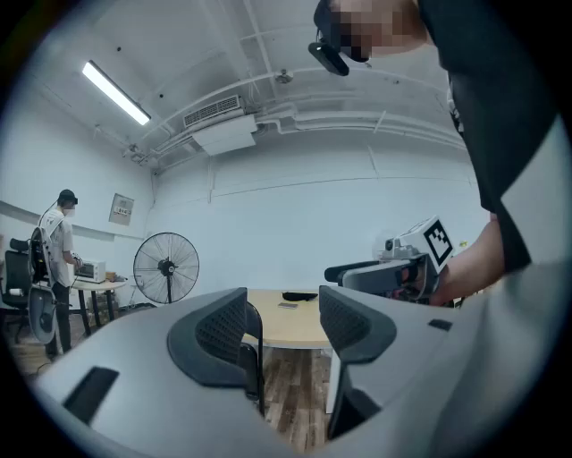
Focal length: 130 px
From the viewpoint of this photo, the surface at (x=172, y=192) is 2.4 m away.
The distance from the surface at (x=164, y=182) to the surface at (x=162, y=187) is 0.1 m.
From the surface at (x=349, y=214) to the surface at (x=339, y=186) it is 0.4 m.
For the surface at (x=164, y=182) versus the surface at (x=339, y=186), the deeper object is the surface at (x=164, y=182).
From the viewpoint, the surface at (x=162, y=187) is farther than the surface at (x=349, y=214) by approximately 0.7 m.
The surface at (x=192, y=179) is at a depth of 2.3 m.
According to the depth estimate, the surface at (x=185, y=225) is 2.1 m from the camera.
